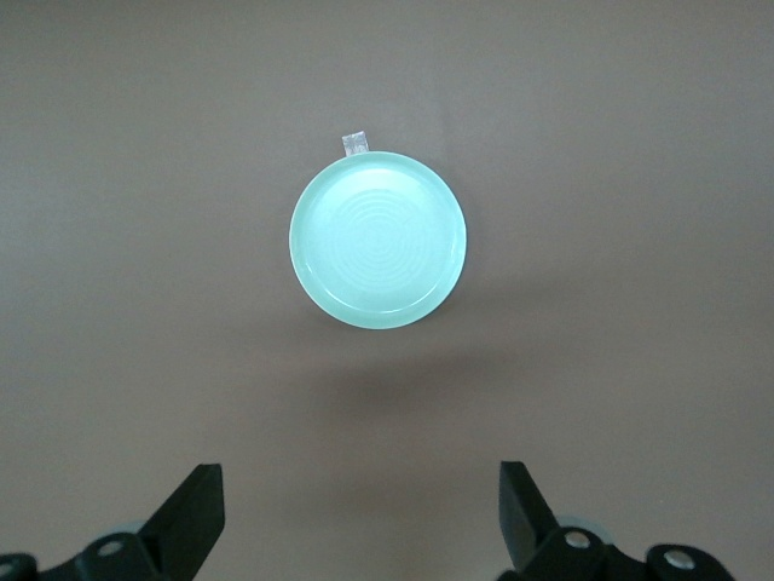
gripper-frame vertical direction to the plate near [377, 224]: up
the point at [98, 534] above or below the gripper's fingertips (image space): below
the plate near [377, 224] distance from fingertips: 36 cm
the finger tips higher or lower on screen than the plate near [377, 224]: lower
